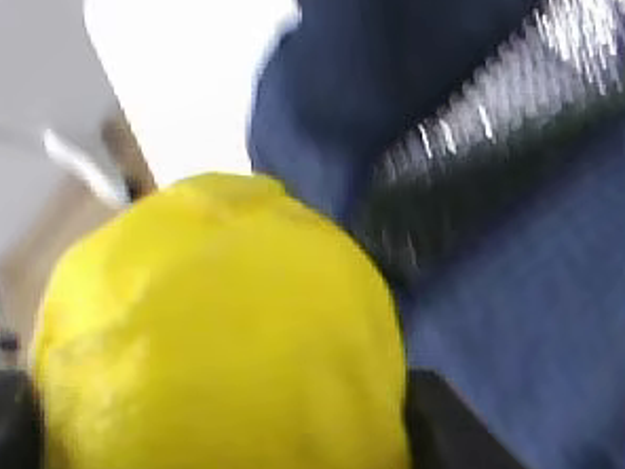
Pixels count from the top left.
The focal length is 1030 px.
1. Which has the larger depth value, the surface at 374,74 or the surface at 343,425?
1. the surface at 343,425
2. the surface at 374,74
2
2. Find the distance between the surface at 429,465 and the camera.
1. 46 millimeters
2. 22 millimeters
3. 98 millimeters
3
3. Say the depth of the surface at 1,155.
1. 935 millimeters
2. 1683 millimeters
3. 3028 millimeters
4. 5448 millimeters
2
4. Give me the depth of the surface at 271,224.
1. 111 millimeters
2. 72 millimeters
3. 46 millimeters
1
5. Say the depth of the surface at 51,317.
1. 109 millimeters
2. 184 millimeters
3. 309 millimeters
1
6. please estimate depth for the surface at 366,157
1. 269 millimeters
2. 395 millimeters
1
